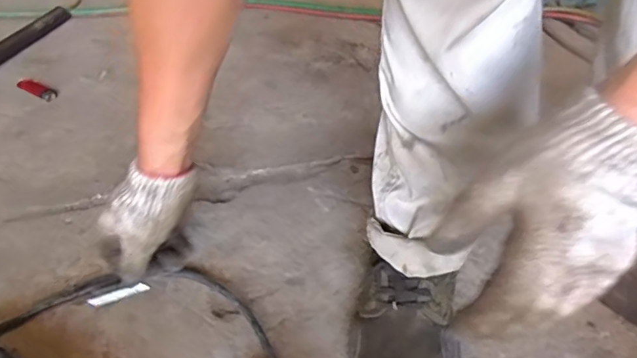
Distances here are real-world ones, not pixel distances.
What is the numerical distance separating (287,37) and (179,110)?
703 mm

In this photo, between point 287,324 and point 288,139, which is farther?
point 288,139

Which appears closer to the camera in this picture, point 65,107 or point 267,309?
point 267,309

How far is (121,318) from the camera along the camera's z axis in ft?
1.71

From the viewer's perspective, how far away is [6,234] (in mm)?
587

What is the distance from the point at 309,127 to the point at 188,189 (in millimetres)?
374

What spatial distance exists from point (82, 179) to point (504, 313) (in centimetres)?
56.2

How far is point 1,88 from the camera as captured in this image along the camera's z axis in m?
0.82

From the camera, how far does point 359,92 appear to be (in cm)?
92.7

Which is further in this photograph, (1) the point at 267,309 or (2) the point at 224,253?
(2) the point at 224,253

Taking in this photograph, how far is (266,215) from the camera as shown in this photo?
0.66 metres

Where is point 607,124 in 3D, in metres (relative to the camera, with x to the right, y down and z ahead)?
(0.153, -0.029, 0.283)

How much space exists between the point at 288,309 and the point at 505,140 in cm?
27.5

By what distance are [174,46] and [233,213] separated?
0.31m

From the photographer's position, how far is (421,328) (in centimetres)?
48.4

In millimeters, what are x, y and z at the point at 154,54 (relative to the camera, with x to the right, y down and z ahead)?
(-127, -97, 384)

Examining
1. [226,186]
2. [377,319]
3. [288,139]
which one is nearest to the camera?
[377,319]

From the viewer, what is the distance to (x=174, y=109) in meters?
0.41

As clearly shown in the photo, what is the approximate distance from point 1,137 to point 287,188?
1.437 ft

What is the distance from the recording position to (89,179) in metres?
0.67

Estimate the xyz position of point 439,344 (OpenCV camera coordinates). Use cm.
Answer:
(10.7, 14.8, 47.9)

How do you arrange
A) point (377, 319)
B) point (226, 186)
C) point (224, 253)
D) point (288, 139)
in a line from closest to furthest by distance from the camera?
point (377, 319) < point (224, 253) < point (226, 186) < point (288, 139)

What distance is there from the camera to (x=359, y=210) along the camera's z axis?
682 millimetres
